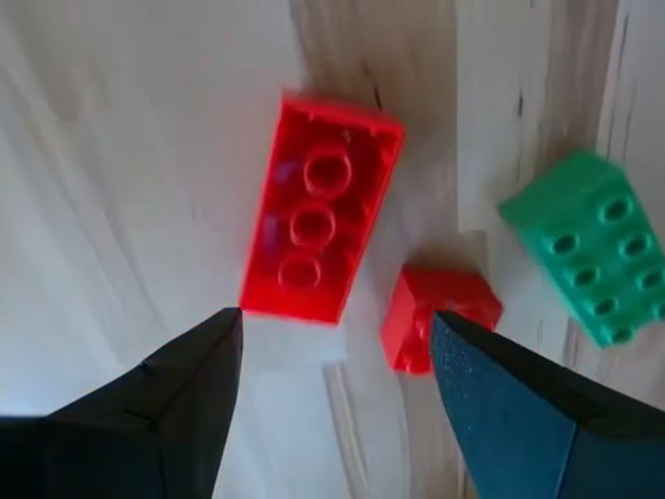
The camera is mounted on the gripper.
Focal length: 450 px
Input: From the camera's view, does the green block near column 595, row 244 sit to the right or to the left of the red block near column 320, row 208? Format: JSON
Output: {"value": "right"}
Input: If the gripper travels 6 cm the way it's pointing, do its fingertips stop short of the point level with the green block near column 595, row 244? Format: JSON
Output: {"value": false}
